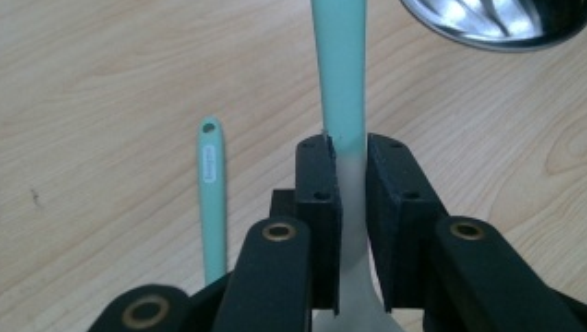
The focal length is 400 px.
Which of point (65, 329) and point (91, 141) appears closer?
point (65, 329)

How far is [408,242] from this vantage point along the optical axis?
7.6cm

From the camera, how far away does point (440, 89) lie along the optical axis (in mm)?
249

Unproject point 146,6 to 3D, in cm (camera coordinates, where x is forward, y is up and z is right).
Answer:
(30.0, 12.1, -11.1)

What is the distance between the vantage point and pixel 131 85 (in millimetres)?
268

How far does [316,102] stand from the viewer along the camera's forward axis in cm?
25.2

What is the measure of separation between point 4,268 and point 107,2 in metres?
0.199

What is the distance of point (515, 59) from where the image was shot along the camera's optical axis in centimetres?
25.4

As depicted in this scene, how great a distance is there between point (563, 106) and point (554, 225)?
0.080 metres

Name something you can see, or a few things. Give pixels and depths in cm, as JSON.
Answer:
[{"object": "teal spatula", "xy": [336, 26], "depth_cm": 9.3}]

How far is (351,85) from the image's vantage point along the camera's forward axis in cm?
9.4

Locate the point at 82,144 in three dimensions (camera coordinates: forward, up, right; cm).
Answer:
(25.0, 1.3, -13.0)

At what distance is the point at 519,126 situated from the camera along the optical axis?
0.766ft

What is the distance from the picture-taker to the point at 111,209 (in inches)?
9.05

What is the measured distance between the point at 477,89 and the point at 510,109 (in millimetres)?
23

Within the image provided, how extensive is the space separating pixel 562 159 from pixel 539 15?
0.109m

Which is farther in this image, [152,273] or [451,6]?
[451,6]
